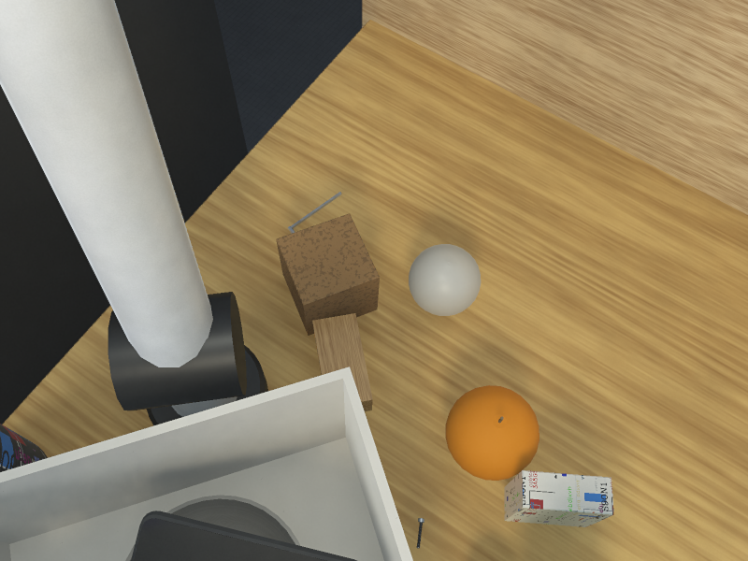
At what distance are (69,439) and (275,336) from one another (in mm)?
199

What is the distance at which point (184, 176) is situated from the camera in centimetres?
123.8

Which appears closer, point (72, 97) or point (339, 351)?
point (72, 97)

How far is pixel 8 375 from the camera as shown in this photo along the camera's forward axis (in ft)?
3.626

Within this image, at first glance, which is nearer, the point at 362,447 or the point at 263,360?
the point at 362,447

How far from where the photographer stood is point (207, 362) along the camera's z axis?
19.90 inches

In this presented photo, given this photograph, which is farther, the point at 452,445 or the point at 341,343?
the point at 341,343

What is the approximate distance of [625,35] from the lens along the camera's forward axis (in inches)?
26.42

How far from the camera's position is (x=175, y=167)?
119.9 centimetres

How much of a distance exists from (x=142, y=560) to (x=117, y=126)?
31.6cm

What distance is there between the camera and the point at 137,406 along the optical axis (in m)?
0.520

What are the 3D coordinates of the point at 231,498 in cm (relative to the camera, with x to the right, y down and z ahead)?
(-11.2, 17.2, 57.6)

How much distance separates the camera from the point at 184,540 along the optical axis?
0.507m

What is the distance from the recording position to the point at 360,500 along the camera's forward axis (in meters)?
0.619

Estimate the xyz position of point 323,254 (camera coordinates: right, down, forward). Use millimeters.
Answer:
(-45, -23, 640)

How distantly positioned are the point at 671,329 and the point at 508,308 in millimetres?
156

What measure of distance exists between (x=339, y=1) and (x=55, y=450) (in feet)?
4.919
